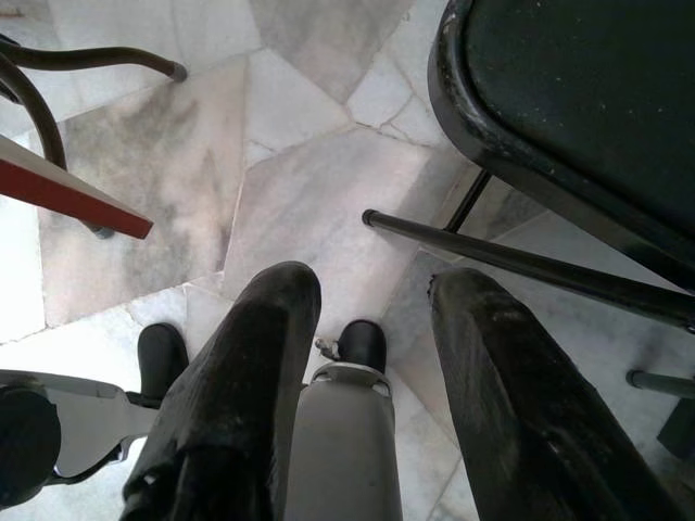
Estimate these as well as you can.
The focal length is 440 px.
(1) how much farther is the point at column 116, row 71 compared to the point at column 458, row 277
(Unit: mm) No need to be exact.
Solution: The point at column 116, row 71 sits 588 mm further back.
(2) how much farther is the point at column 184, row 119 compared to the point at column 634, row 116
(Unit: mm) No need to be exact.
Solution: The point at column 184, row 119 sits 463 mm further back.
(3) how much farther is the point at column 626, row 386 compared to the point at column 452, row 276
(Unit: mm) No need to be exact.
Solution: The point at column 626, row 386 sits 499 mm further back.
